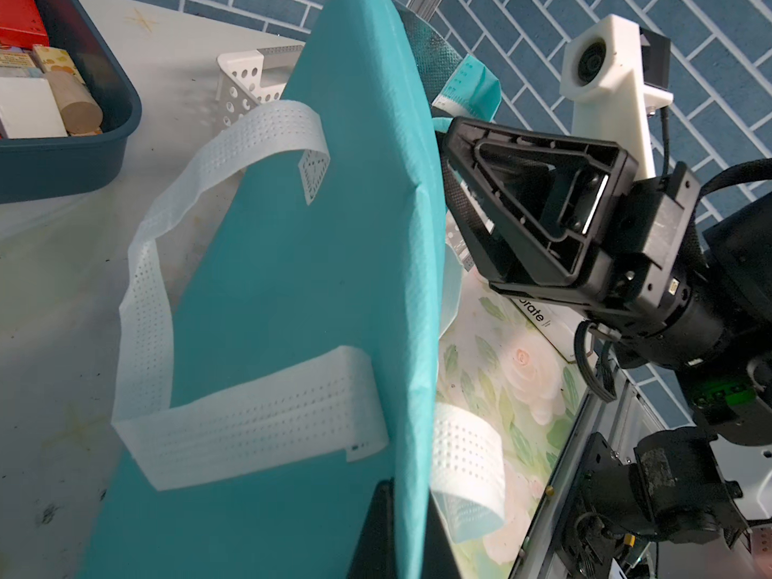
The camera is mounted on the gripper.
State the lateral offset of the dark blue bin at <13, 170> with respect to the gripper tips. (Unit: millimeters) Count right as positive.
-246
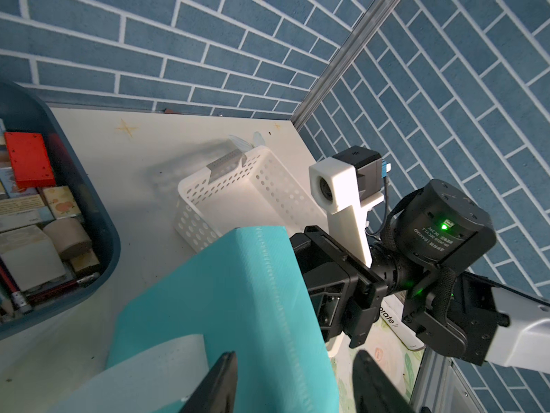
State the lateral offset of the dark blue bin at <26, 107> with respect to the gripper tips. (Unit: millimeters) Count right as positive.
-299
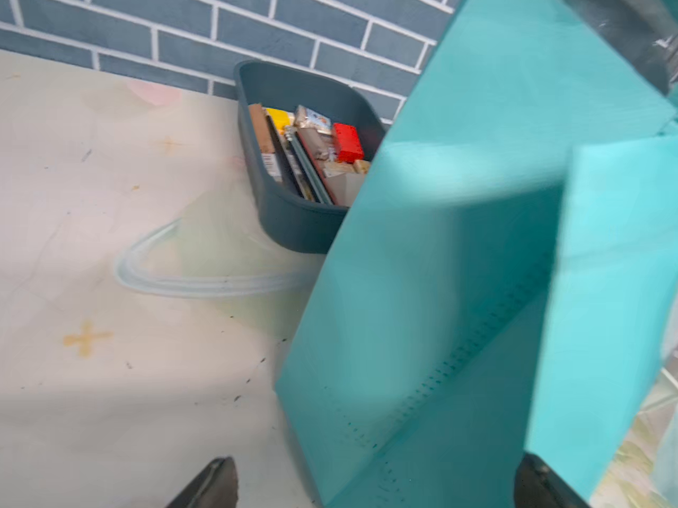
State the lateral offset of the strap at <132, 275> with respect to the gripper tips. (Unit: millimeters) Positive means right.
-176
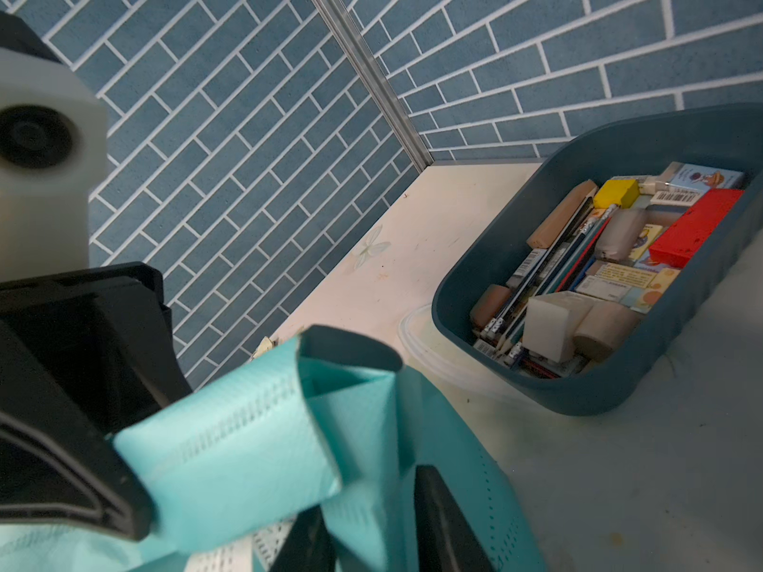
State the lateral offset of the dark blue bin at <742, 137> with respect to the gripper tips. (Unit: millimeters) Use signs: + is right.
+276
